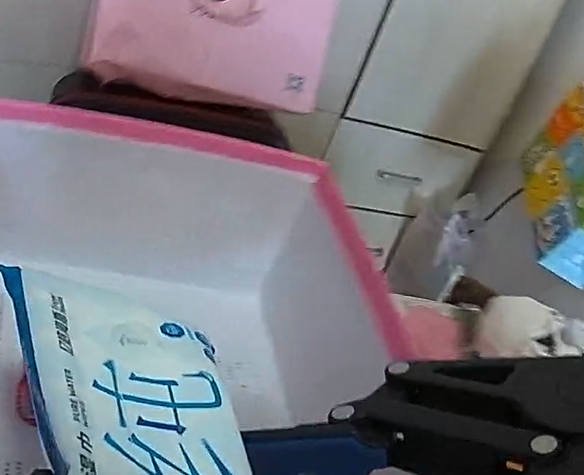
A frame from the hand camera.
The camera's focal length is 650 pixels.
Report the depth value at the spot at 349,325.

31.9 cm

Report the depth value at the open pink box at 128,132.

33.5 cm

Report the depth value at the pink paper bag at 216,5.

82.6 cm

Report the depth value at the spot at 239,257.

40.2 cm

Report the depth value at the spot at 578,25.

109.0 cm

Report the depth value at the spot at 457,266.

127.3 cm

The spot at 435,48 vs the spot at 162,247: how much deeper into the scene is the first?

71.6 cm

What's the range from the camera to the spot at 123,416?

15.1 cm

